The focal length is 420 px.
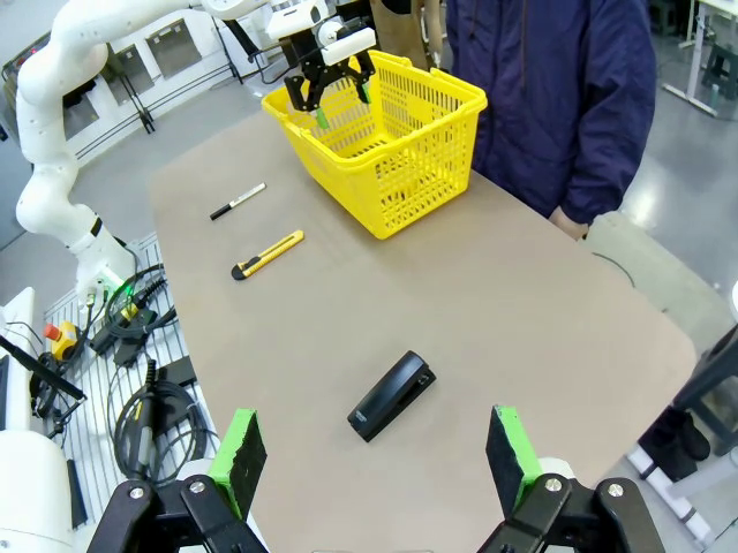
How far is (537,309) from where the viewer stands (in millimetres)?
541

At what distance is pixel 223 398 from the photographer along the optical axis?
563 millimetres

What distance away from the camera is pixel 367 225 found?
26.32 inches

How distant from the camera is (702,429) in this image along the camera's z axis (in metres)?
1.069

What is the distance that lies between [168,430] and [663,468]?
142.0 centimetres

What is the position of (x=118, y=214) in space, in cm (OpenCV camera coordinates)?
(-186.7, -52.5, 269.0)

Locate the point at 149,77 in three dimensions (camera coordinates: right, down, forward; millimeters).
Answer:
(-2170, -2050, 3365)

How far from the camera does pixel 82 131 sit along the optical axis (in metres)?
3.284

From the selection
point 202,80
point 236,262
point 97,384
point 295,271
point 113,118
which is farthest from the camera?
point 202,80

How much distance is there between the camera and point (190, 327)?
65.9 cm

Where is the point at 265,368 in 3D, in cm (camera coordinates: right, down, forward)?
(-14.8, 11.9, 57.9)

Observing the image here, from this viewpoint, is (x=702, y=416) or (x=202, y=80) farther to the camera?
(x=202, y=80)

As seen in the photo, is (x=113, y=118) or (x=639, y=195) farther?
(x=113, y=118)

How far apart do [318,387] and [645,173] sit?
220.4 centimetres

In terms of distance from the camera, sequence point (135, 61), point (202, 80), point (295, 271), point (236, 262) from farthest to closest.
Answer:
point (202, 80), point (135, 61), point (236, 262), point (295, 271)

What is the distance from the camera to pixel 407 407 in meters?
0.499

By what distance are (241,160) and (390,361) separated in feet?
2.201

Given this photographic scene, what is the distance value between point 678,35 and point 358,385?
5099 mm

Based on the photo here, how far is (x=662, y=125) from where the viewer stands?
2119mm

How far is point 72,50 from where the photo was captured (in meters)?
0.550

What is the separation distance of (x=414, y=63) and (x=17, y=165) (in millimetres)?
3682

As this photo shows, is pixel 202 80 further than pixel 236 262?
Yes

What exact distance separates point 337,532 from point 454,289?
1.192ft
